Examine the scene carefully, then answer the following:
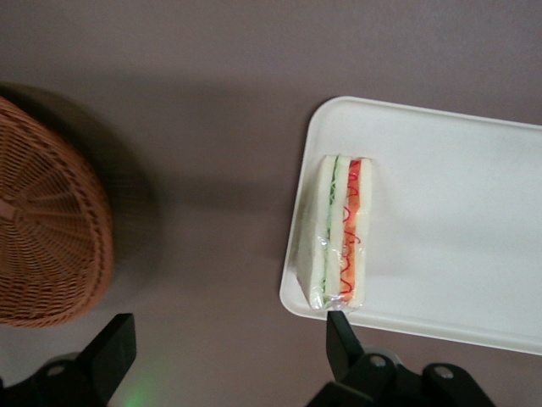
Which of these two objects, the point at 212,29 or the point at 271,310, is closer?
the point at 212,29

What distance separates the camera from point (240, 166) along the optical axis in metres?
0.349

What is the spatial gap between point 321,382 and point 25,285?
425 mm

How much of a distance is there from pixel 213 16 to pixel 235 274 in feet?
0.915

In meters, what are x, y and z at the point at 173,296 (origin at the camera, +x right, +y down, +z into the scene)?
(-0.132, 0.117, 0.433)

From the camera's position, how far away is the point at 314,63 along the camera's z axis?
299mm

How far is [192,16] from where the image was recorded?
0.292m

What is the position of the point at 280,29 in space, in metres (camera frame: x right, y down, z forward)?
(0.007, -0.159, 0.290)

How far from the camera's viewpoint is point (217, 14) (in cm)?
29.0

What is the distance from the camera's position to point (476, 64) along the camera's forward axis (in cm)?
28.7

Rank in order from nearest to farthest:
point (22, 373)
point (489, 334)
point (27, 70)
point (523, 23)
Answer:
point (523, 23)
point (27, 70)
point (489, 334)
point (22, 373)

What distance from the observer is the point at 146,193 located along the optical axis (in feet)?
1.219

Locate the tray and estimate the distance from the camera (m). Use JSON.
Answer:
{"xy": [440, 220], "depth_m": 0.350}

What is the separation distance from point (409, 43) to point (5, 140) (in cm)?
40.8

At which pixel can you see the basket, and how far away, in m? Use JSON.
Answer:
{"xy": [47, 229], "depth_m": 0.385}

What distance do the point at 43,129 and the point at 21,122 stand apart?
19 millimetres

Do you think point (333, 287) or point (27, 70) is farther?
point (27, 70)

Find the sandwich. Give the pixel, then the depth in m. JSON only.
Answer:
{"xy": [340, 234], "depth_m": 0.300}

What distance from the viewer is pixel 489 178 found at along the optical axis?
0.327 m

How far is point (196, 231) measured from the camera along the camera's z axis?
1.271 ft
